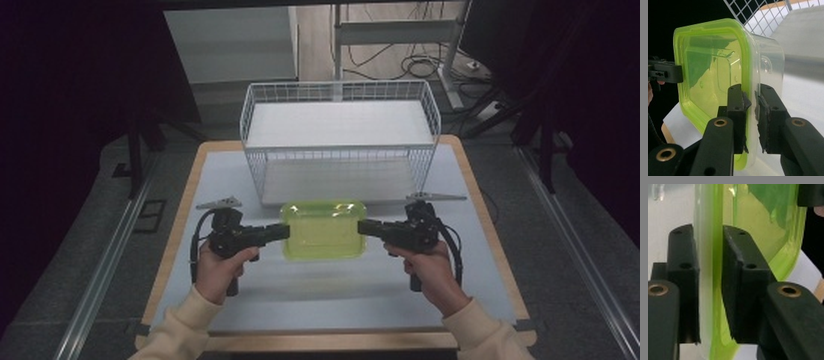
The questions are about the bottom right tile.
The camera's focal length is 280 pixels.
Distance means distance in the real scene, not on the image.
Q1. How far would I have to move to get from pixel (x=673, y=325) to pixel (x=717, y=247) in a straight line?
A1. 1.9 in

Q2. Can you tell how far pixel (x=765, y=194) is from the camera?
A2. 7.7 in

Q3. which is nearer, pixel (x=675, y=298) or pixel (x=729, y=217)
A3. pixel (x=675, y=298)

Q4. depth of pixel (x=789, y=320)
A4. 2.7 in

